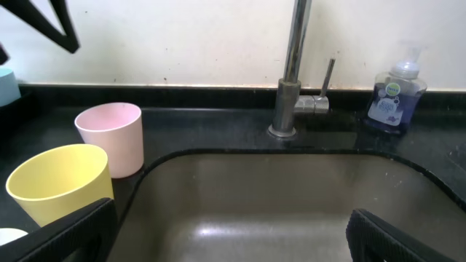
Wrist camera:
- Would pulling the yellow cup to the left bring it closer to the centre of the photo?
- No
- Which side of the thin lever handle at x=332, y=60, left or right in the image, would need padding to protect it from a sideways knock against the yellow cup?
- Left
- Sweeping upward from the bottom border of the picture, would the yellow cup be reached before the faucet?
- Yes
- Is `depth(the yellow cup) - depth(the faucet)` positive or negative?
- Negative
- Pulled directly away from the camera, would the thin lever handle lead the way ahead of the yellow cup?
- Yes
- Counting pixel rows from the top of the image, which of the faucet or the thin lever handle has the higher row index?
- The faucet
